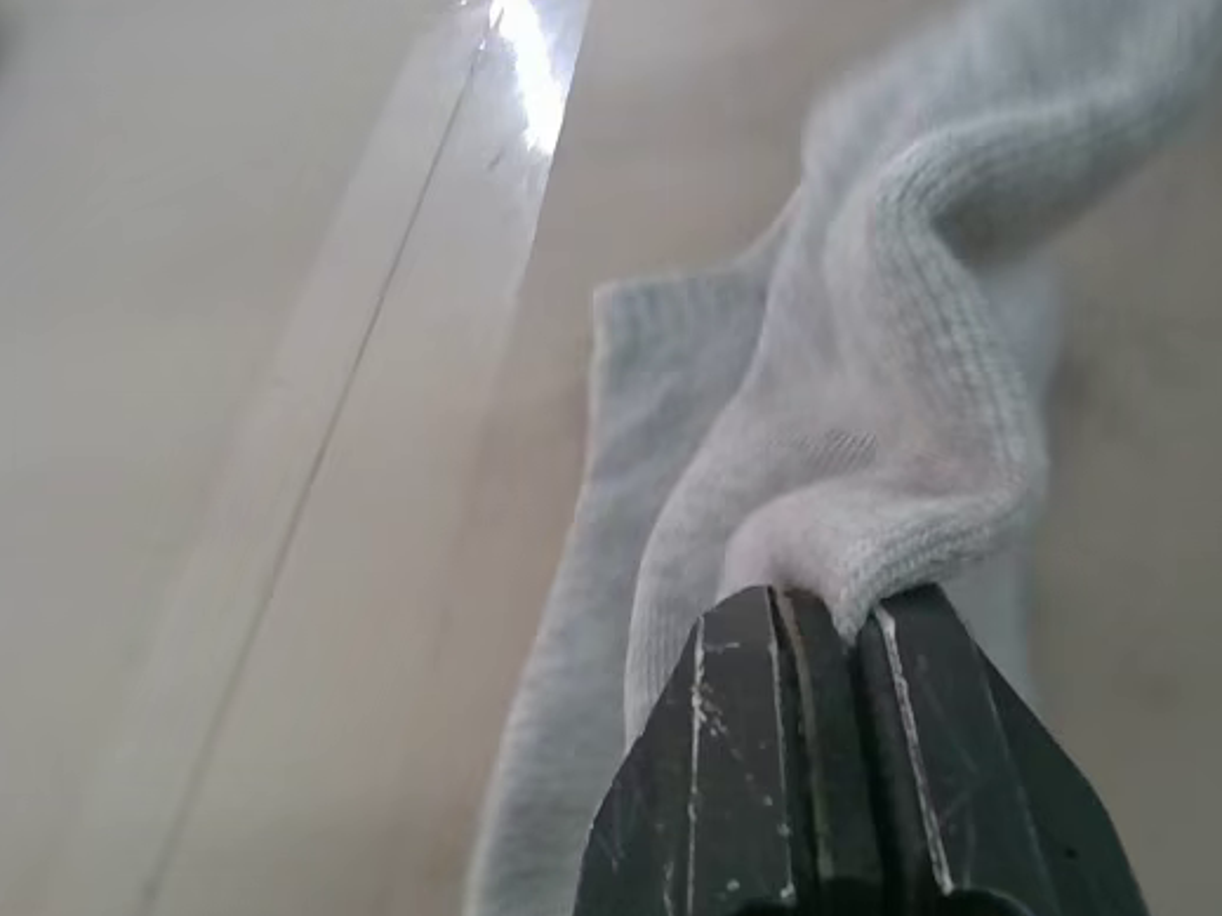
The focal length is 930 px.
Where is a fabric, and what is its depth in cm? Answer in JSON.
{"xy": [815, 406], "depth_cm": 12.3}
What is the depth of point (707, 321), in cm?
17.9
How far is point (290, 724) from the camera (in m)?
0.161
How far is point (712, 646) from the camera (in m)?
0.074
